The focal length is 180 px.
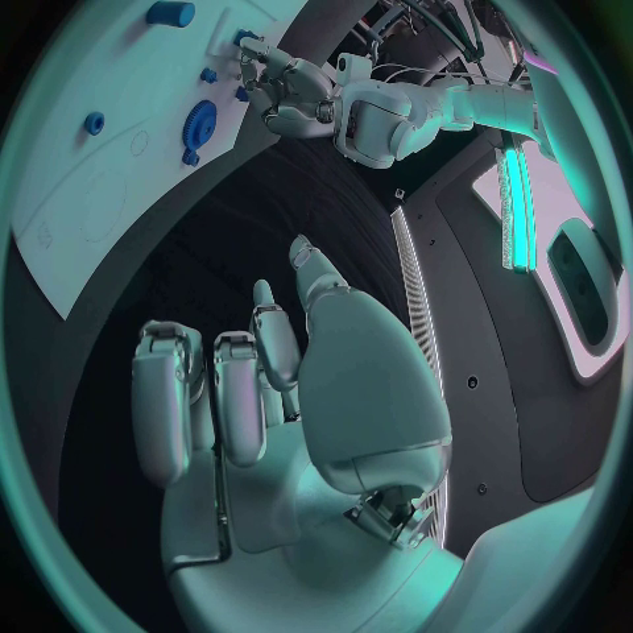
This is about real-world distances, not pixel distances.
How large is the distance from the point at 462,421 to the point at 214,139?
166.2 cm

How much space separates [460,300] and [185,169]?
1.916 meters

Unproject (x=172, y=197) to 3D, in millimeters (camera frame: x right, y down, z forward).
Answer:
(-237, -163, 221)

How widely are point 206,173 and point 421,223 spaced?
2.706 metres

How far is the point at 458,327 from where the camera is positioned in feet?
4.033

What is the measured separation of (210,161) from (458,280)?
6.518 ft

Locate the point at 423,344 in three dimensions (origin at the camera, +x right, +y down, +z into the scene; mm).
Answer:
(996, 203, 1385)

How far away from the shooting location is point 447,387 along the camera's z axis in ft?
3.656

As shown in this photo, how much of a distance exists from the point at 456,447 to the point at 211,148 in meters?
1.664

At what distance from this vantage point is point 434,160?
2128mm

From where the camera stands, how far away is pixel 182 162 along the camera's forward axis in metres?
0.187

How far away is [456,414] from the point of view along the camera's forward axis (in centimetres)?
96.6

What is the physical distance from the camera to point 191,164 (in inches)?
7.51

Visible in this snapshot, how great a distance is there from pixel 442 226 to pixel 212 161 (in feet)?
8.140

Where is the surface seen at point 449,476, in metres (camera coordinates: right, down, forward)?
(0.939, 0.879, 0.804)

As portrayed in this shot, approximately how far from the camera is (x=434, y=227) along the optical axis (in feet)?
6.230

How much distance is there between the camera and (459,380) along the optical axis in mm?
1056

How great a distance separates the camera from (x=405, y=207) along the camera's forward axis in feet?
8.525
